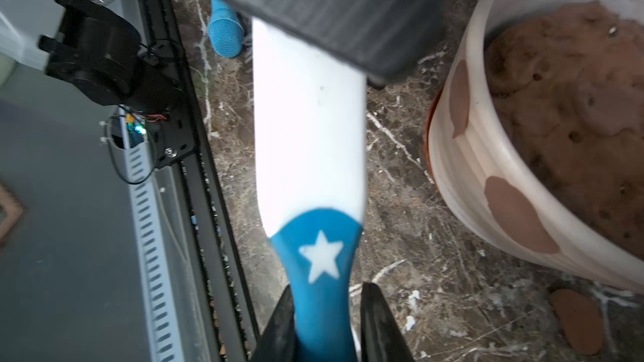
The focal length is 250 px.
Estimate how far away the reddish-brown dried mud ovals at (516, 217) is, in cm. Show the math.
True span ~ 4.8 cm
Endpoints: (490, 176), (539, 252)
Apparent span = sqrt((539 - 490)**2 + (252 - 176)**2) = 90 px
Distance = focal length * true span / apparent span = 250 * 4.8 / 90 = 13.3 cm
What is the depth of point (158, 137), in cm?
37.0
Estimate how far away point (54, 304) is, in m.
0.340
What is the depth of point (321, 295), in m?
0.067
